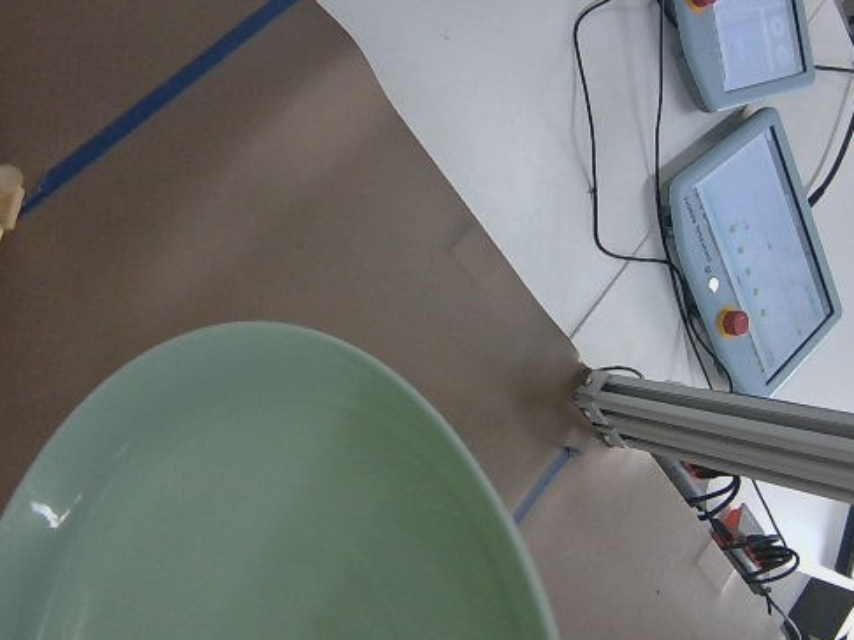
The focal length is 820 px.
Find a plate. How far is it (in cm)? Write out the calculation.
Location: (260, 528)
Endpoints: (4, 512), (506, 512)
Apparent size = 506 − 4 = 502 px
Real size ≈ 13.2 cm
Depth = focal length × real size / apparent size = 820 × 13.2 / 502 = 21.6 cm
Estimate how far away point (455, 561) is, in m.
0.207
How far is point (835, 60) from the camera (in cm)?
110.9
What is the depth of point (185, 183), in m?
0.482
